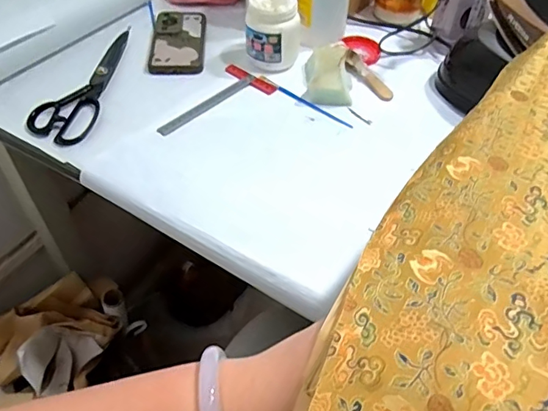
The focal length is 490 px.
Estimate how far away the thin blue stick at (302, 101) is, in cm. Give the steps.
Edges: (261, 78), (352, 128)
Real size across the view ≈ 14.4 cm
Size in pixels = √((352 - 261)² + (128 - 78)²) = 104 px
Depth = focal length × real size / size in pixels = 490 × 14.4 / 104 = 67.8 cm
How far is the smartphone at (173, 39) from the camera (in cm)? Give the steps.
Edges: (176, 11), (176, 74)
Real size across the view ≈ 9.8 cm
Size in pixels = 74 - 11 = 63 px
Depth = focal length × real size / size in pixels = 490 × 9.8 / 63 = 76.2 cm
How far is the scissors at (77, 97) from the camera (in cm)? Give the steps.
Edges: (25, 126), (129, 36)
Real size across the view ≈ 18.9 cm
Size in pixels = √((129 - 25)² + (126 - 36)²) = 138 px
Depth = focal length × real size / size in pixels = 490 × 18.9 / 138 = 67.1 cm
